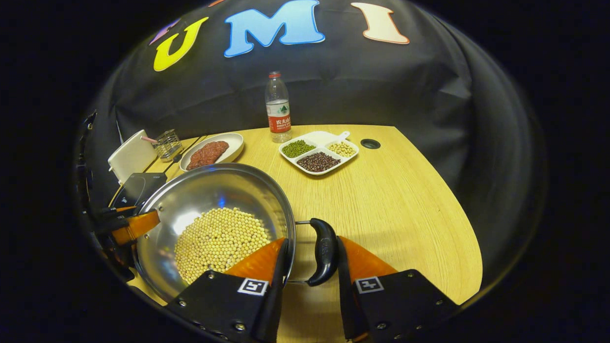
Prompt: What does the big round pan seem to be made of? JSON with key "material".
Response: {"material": "metal"}

Prompt: Give me the depth of the surface at (302, 226). No need to be exact.
Response: around 214 mm

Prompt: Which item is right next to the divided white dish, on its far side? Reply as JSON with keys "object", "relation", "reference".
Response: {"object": "plastic bottle", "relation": "next to", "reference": "divided white dish"}

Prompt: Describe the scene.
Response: A fisheye view shows a light wood-look table against a black backdrop with colorful letters on it. A pan of pale round beans sits in front, with a divided white dish of green, dark and pale beans, a plate of reddish food and a bottle with a red cap behind it. Black and orange gripper fingers reach in from the bottom, near the pan's black handle.

Prompt: The surface at (420, 145) is how far from the camera? No need to be exact.
Response: around 471 mm

Prompt: In terms of distance from the camera, does the wooden table at (410, 206) exceed the surface at (252, 264)?
Response: yes

